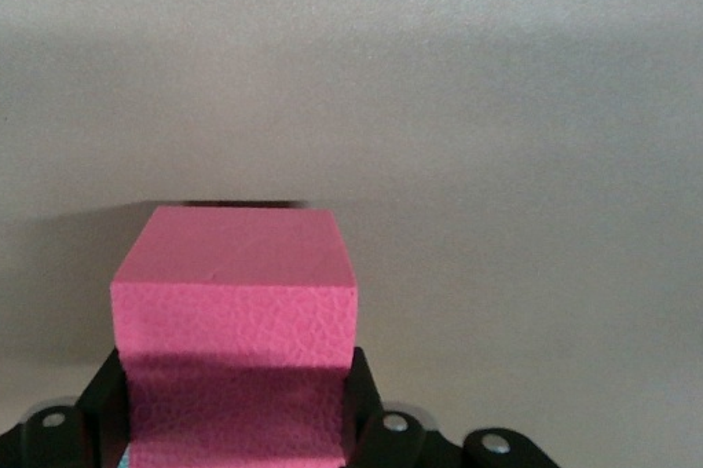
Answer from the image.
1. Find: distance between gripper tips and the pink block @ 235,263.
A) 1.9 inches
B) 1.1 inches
A) 1.9 inches
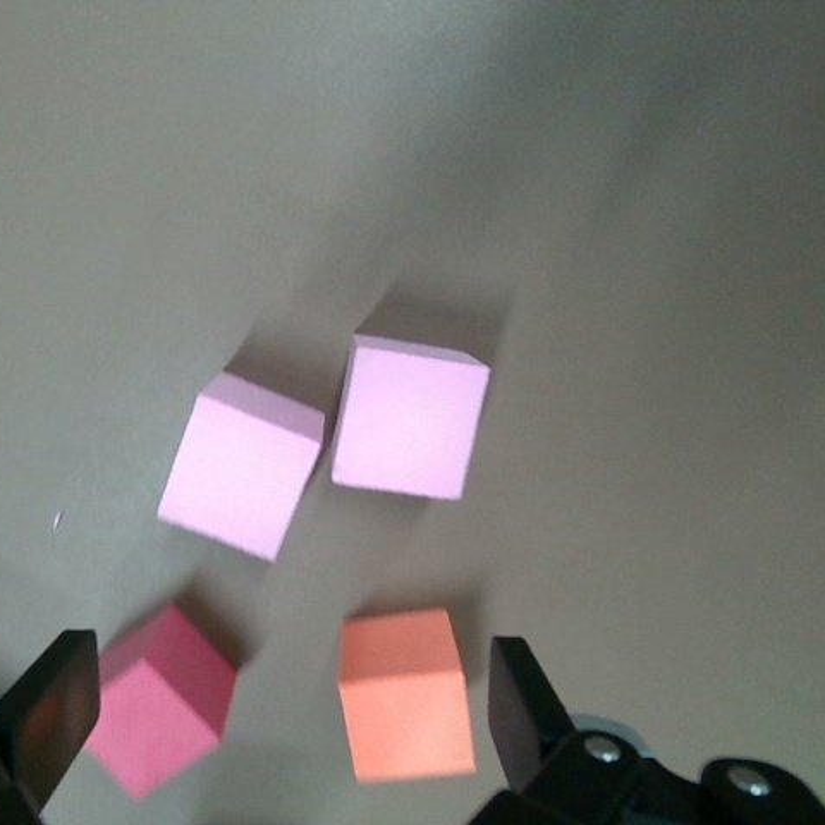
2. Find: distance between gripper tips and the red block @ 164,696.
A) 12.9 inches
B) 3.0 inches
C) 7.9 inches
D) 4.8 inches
C) 7.9 inches
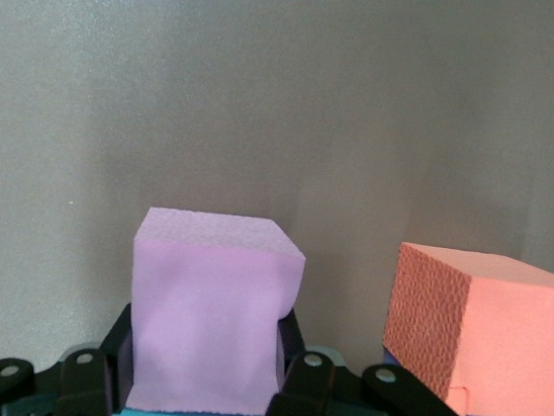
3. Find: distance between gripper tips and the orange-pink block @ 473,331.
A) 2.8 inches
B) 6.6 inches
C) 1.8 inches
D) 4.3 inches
D) 4.3 inches
